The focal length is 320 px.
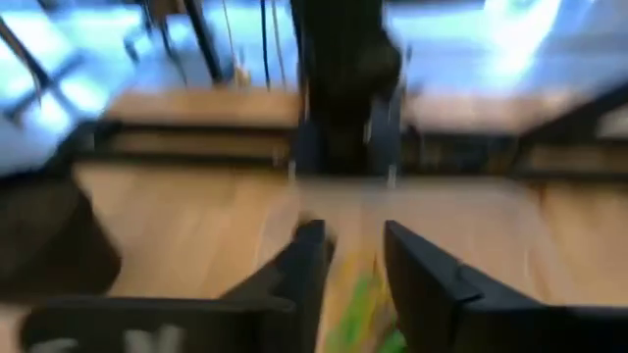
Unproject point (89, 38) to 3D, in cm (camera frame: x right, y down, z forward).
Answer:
(-205.5, -128.1, 284.4)

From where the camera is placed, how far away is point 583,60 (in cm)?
171.3

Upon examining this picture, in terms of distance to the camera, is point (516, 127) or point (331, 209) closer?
point (331, 209)

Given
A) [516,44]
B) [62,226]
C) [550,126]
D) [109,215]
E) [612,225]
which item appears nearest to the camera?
[62,226]

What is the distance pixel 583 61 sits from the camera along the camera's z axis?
1.71 metres

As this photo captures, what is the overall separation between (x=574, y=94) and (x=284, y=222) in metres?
0.41

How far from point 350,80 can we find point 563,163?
0.24 meters

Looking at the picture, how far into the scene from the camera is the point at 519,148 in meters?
0.28

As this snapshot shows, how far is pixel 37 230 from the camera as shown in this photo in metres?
0.23

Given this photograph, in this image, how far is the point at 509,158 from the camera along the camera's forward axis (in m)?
0.29

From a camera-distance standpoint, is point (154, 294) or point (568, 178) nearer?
point (154, 294)

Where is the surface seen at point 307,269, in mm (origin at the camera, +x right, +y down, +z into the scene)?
(-2, 20, 70)

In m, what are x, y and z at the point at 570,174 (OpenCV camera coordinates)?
(0.255, -0.006, 0.316)

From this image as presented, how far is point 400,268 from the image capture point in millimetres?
87

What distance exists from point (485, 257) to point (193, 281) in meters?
0.27

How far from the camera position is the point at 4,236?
236 mm

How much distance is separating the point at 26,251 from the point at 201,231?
0.451 feet

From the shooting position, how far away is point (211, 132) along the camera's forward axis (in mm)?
417

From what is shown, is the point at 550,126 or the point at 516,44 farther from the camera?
the point at 516,44

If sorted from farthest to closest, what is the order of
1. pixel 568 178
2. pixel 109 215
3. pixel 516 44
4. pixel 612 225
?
pixel 516 44 > pixel 109 215 > pixel 568 178 > pixel 612 225

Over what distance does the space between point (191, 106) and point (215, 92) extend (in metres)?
0.04

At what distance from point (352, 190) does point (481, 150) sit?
133 millimetres

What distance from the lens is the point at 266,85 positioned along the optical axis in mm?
497
